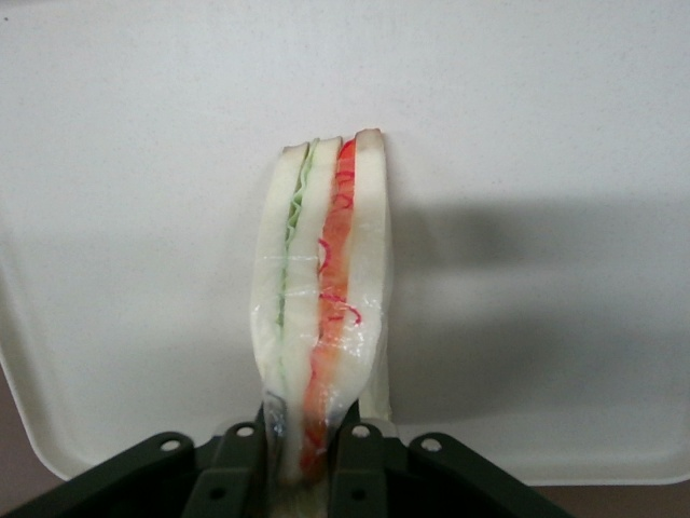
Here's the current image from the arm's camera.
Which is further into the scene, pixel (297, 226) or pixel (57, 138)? pixel (57, 138)
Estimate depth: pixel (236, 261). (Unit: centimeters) 21.1
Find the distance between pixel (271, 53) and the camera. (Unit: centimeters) 18.2
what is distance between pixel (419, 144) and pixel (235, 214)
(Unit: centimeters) 9.3
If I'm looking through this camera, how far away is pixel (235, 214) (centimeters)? 20.4
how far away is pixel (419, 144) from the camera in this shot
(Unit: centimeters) 18.7
